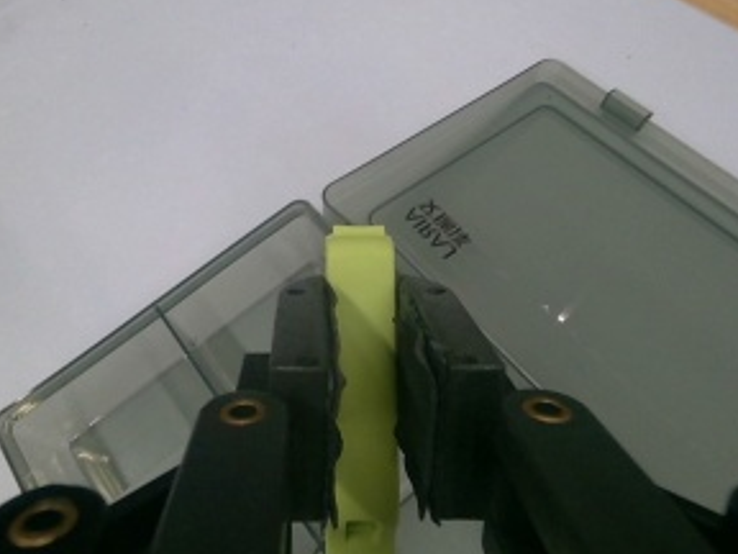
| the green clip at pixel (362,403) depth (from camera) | 8.7 cm |
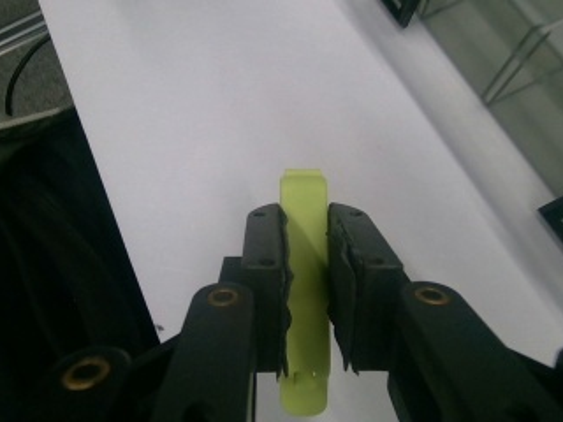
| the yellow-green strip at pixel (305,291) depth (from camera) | 8.8 cm |
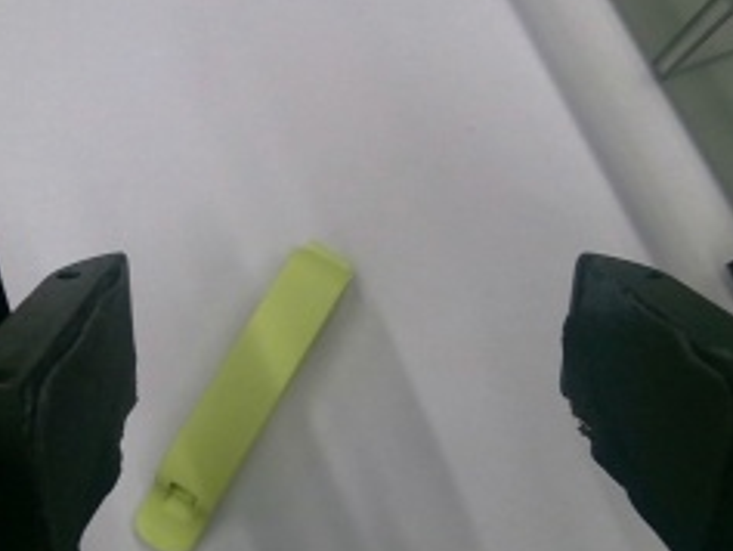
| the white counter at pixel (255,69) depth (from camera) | 15.5 cm |
